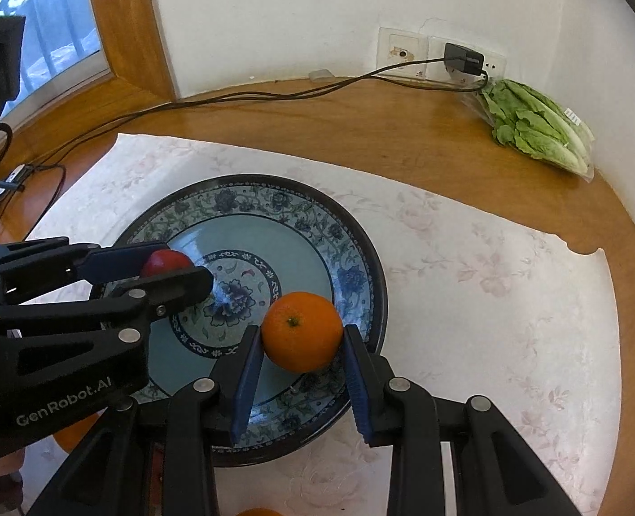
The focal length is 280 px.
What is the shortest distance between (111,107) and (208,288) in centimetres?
43.3

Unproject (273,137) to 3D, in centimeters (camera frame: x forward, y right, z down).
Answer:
(26.8, -4.5, -12.6)

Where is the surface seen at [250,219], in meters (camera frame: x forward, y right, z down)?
(0.179, -0.045, -0.026)

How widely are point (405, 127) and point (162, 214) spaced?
269mm

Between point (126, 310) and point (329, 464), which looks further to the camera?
point (329, 464)

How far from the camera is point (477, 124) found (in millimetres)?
306

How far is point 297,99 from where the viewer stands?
0.326 metres

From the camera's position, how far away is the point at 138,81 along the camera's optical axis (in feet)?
0.985

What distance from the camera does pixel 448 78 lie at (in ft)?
1.237

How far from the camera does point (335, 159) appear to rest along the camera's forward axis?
9.55 inches

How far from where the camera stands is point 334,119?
291mm

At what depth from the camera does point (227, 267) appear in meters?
0.160

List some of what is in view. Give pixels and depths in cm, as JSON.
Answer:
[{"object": "apple", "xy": [164, 258], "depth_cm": 12.8}]

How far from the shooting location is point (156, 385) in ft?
0.381

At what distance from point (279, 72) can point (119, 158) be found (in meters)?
0.273

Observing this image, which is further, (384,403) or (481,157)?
(481,157)

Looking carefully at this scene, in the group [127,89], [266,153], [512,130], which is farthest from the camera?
[127,89]

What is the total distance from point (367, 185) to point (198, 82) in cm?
34.7
